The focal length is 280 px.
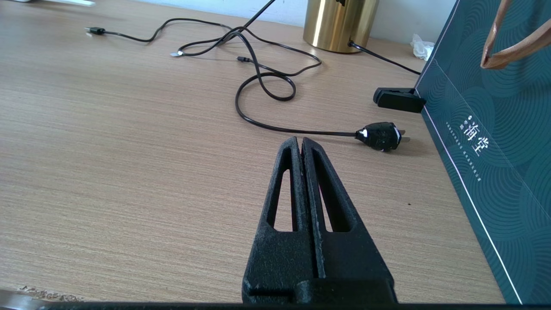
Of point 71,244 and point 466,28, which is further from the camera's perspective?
point 466,28

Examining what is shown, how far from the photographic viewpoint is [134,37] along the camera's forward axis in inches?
18.09

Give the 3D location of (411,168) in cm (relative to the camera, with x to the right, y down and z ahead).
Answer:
(14.6, 1.3, 29.9)

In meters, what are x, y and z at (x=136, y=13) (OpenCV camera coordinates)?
(-0.277, -0.282, 0.542)

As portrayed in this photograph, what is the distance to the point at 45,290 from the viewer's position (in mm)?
170

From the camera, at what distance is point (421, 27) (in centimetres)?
58.1

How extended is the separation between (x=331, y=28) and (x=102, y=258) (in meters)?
0.479

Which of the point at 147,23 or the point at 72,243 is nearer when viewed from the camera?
the point at 72,243

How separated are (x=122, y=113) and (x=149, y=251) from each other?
180 mm

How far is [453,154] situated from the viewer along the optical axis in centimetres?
29.7

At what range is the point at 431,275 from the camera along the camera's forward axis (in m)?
0.208

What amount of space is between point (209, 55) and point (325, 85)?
0.622 feet

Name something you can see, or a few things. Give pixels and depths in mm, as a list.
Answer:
- dark green bag [495,129]: 242 mm

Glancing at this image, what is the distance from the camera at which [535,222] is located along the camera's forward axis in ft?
0.617

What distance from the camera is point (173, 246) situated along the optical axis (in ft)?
0.659

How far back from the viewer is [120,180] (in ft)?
0.786

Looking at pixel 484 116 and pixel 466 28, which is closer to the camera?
pixel 484 116

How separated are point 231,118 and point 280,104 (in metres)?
0.072
